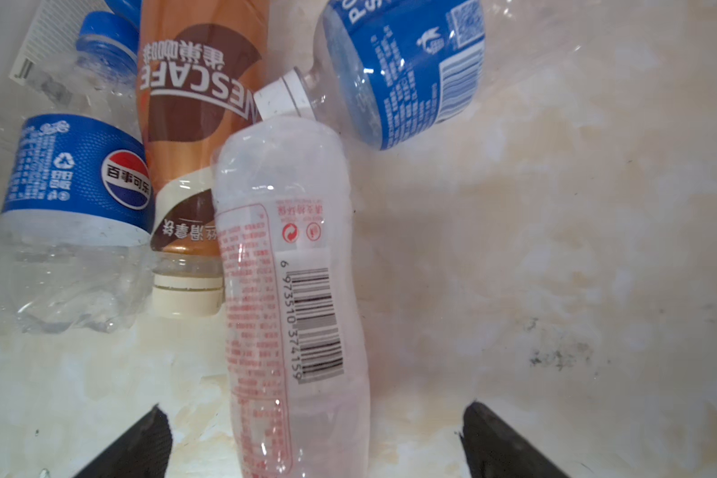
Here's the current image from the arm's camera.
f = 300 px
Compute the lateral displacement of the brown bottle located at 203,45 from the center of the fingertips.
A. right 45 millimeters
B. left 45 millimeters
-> B
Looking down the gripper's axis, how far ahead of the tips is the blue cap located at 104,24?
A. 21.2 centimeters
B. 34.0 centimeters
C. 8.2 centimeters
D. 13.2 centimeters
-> D
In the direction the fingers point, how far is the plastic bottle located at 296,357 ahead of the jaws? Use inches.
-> 0.6 inches
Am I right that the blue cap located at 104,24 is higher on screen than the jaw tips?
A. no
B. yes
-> B
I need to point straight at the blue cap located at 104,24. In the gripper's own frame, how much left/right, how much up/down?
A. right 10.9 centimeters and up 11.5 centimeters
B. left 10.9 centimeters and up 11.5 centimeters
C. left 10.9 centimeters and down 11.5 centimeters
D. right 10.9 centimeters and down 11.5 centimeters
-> B
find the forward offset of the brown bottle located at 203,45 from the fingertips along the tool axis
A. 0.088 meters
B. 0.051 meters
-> A
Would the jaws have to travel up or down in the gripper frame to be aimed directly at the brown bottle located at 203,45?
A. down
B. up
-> B
